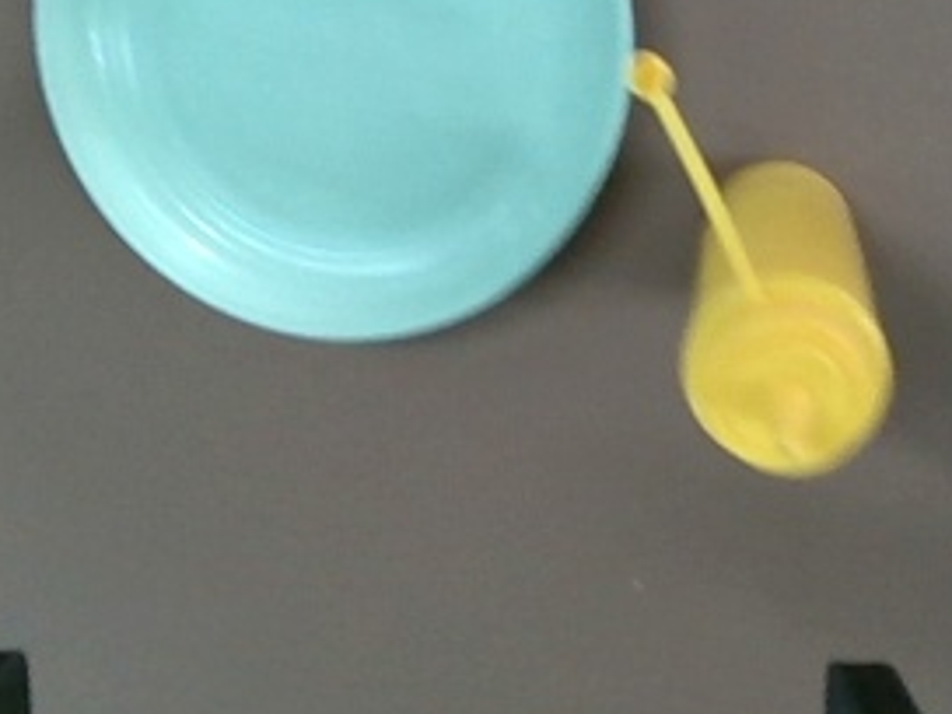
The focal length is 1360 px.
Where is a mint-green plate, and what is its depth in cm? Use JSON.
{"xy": [337, 29], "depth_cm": 45.4}
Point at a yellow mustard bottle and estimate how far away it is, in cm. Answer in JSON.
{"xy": [785, 351], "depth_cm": 30.6}
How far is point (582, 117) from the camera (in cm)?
43.7
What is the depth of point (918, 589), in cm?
46.9
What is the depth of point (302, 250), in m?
0.468
